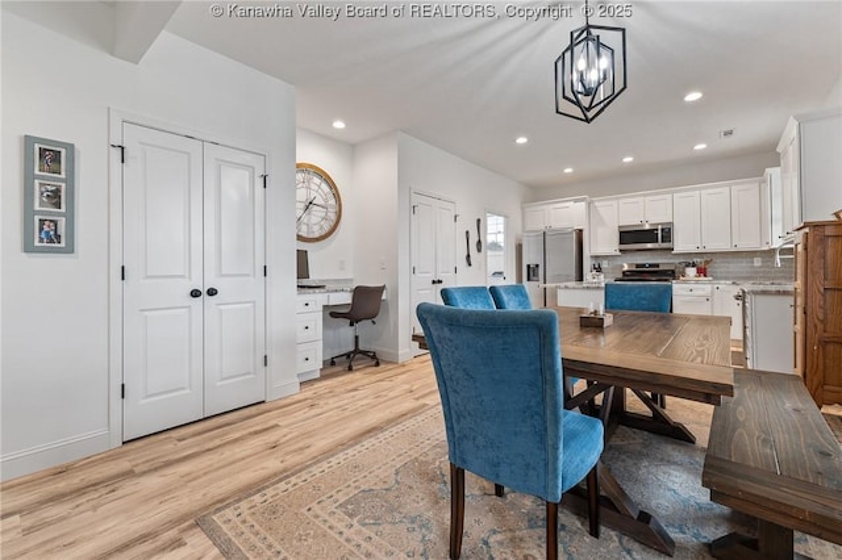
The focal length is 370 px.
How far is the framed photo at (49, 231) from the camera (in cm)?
203.1
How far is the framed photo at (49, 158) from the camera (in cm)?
203.9
